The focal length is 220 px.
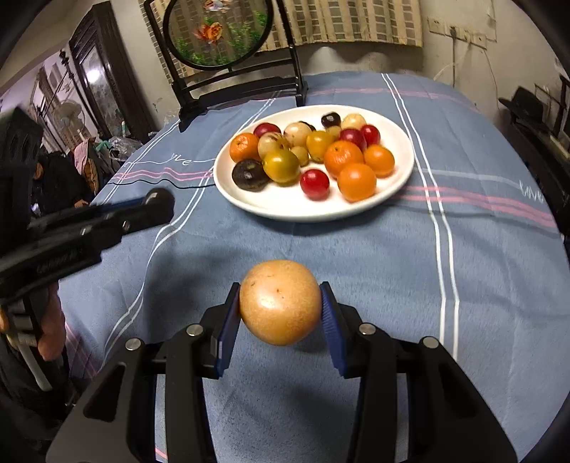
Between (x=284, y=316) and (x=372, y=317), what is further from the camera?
(x=372, y=317)

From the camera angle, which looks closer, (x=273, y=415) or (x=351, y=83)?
(x=273, y=415)

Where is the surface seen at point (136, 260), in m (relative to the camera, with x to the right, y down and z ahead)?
(-0.198, 0.038, 0.249)

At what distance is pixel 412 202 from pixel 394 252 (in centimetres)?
6.7

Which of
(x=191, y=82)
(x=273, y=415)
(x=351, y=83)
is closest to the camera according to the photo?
(x=273, y=415)

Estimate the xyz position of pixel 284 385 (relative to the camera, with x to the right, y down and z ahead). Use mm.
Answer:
(1, 112, 133)

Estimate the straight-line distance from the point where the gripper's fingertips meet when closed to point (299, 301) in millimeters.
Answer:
33

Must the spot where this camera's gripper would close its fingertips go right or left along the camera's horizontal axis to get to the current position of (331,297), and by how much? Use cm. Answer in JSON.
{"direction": "right", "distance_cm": 2.3}

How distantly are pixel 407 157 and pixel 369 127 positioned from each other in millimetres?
74

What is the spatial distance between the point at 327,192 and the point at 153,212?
0.581ft

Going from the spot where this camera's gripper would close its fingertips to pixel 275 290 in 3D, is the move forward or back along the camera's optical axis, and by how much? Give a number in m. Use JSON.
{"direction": "back", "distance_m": 0.031}

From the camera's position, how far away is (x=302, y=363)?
14.2 centimetres

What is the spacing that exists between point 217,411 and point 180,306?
0.109 metres

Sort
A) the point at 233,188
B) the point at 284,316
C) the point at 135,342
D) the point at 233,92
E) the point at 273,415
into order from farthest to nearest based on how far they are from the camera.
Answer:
the point at 233,92 > the point at 233,188 > the point at 273,415 > the point at 284,316 > the point at 135,342

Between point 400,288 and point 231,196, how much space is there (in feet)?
0.603

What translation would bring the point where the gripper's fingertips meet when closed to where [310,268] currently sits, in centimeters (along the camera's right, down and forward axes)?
(2.4, -0.5, 6.0)

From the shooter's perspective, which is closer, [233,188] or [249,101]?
[233,188]

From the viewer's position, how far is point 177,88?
48.2 centimetres

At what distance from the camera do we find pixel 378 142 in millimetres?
257

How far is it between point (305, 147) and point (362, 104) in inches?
8.10

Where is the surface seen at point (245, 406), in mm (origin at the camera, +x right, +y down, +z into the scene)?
(-28, 132, 126)

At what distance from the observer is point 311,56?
0.842 meters

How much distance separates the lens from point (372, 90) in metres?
0.389

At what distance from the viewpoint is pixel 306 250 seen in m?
0.203

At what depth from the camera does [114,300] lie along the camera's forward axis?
214 mm

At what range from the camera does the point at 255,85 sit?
1.567ft

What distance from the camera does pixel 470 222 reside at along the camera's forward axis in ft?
0.538
